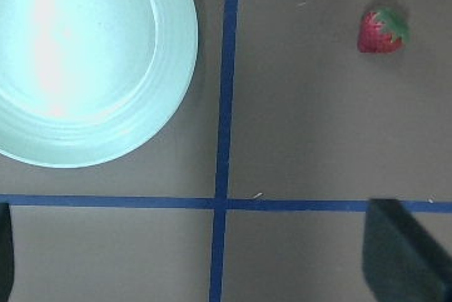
**Question:** A person stands in front of the camera, facing it. Which of their hands, right or left, is farther from the strawberry at pixel (383, 29)?
**Answer:** Right.

**Question:** Which direction in the picture, left or right, would the strawberry at pixel (383, 29) travel if it were pushed directly toward the gripper?
**Answer:** Left.

